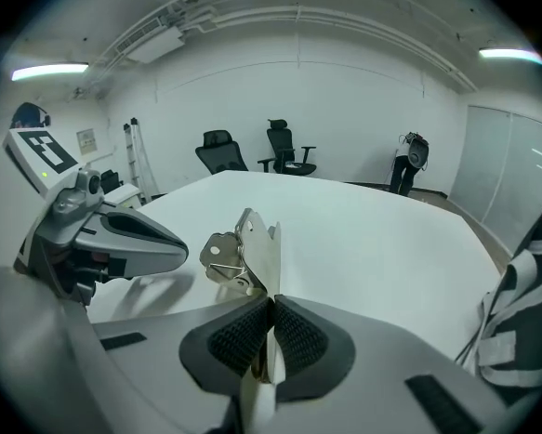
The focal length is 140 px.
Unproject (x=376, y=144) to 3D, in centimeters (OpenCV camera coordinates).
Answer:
(186.4, -131.3, 197.7)

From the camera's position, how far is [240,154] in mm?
1571

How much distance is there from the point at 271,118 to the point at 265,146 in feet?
1.500

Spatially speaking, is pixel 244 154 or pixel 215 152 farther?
pixel 244 154

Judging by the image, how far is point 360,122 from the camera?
184.3 centimetres

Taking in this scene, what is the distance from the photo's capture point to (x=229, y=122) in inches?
79.20

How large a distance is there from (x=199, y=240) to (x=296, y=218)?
0.177m

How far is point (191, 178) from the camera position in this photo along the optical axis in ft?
8.399

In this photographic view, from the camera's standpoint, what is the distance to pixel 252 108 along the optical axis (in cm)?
189.1

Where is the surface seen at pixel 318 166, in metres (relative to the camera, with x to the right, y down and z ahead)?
(0.834, -0.895, 2.336)

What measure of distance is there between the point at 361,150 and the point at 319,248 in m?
2.717

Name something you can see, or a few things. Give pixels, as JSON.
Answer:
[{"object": "clip", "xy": [245, 252]}]

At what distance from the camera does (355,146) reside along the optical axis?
6.778 feet

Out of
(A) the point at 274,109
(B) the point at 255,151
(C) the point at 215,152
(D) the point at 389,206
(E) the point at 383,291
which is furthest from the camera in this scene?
(B) the point at 255,151

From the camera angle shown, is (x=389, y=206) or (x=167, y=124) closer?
(x=389, y=206)

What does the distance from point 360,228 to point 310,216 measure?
9.4 centimetres

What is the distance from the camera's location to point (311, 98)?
176.0 centimetres

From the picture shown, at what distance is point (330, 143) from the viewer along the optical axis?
2.104 m
